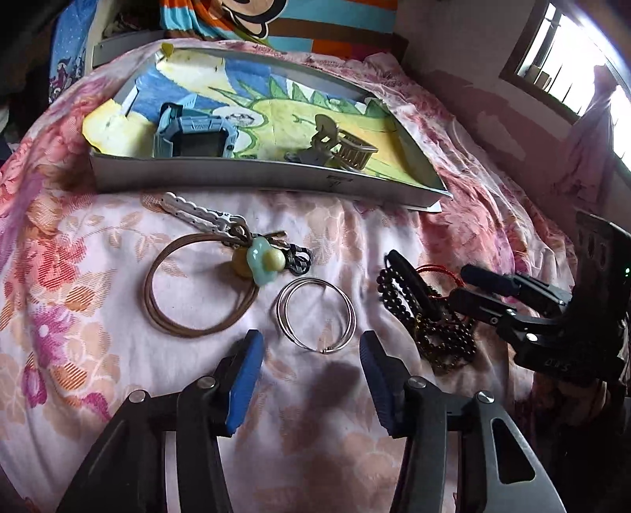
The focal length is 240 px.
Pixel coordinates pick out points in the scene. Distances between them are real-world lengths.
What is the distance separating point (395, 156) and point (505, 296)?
229 mm

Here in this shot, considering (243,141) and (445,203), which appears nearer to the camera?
(243,141)

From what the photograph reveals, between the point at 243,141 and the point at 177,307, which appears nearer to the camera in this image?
the point at 177,307

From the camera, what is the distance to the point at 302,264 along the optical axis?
0.479ft

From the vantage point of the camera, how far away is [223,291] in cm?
11.9

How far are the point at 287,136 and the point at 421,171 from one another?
0.182 meters

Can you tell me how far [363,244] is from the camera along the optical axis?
18.9 centimetres

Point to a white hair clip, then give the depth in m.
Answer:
(193, 213), 0.131 m

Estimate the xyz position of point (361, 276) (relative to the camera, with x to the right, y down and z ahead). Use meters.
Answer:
(0.035, 0.001, 0.167)

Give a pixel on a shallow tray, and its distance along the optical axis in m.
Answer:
(256,173), 0.150 m

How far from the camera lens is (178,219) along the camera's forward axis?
128 millimetres

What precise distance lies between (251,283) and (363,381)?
0.260 feet

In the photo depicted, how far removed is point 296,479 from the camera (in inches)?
2.90

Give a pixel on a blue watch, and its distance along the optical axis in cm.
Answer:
(196, 133), 11.8 cm

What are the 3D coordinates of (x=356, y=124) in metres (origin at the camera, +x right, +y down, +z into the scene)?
(0.062, -0.209, 0.288)

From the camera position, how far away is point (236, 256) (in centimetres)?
12.4

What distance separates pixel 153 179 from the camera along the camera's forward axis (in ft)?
0.398

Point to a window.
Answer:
(571, 59)

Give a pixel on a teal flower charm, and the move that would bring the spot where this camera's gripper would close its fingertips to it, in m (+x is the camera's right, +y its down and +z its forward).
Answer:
(262, 260), offset (-0.024, -0.042, -0.013)

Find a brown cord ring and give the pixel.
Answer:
(196,287)

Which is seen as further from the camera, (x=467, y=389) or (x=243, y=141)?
(x=243, y=141)

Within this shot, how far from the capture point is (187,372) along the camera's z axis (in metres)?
0.092

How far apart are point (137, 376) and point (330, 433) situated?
0.296 feet
